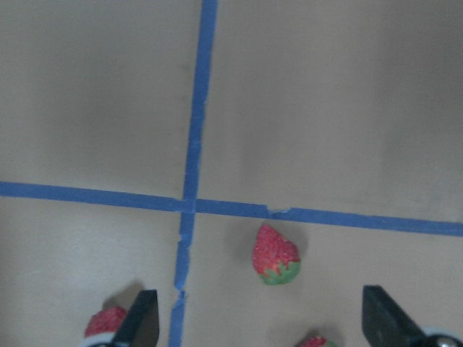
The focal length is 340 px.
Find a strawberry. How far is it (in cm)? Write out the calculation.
Position in the image: (275, 254)
Endpoints: (254, 245), (296, 275)
Apparent size = √((296 - 254)² + (275 - 245)²) = 52 px
Physical size ≈ 3.2 cm
Distance from the camera = focal length × physical size / apparent size = 340 × 3.2 / 52 = 20.9 cm
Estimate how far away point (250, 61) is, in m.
0.215
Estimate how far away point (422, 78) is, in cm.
22.0
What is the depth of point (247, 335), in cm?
24.9
